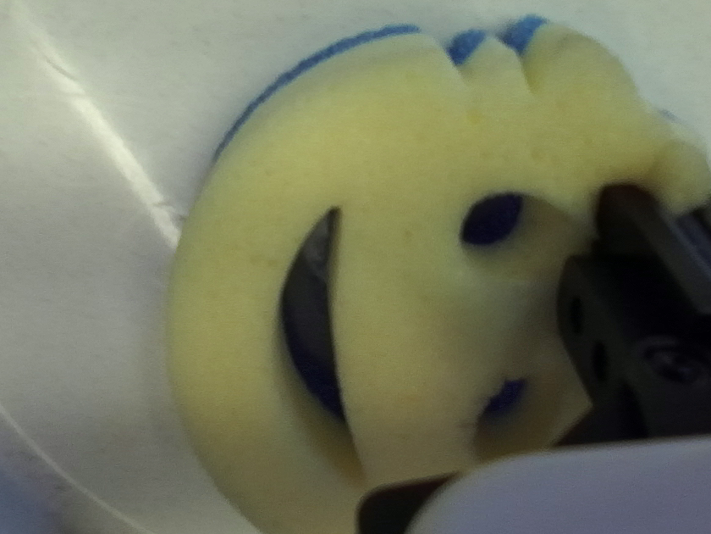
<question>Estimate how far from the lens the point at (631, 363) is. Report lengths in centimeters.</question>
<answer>approx. 11.6 centimeters</answer>
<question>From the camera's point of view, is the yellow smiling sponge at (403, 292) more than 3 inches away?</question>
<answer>yep</answer>
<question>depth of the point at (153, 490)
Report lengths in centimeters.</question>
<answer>approx. 20.9 centimeters</answer>
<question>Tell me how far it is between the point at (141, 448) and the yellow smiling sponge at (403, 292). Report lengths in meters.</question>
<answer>approx. 0.083 meters</answer>
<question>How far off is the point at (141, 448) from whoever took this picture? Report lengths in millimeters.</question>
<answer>approx. 205 millimeters</answer>
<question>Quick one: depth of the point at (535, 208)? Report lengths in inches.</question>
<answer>approx. 6.4 inches</answer>
